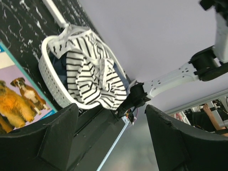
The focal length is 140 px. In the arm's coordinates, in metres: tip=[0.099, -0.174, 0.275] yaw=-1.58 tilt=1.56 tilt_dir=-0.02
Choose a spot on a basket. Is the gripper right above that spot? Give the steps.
Basket: pixel (49, 67)
Going straight down, the gripper lands at: (21, 149)
Offset right in the picture ≈ -0.033 m (measured parallel to the ground, though from here the point appears right of the landing spot)
Offset up in the picture ≈ 0.173 m
Picture right, in the arm's axes = (cos(yaw), sin(yaw)) = (cos(-1.58), sin(-1.58)) = (-0.009, -1.000)
Picture up, in the arm's axes = (-sin(yaw), cos(yaw)) = (1.000, -0.009)
Move = offset right × picture right + offset up × picture up = -0.033 × (-0.009, -1.000) + 0.173 × (1.000, -0.009) = (0.173, 0.031) m
Target = tip + move = (0.099, -0.174) + (0.173, 0.031) = (0.272, -0.143) m
Length of the move = √(0.173² + 0.031²) = 0.176 m
Lined up (within 0.02 m)? 0.176 ≥ 0.02, so no
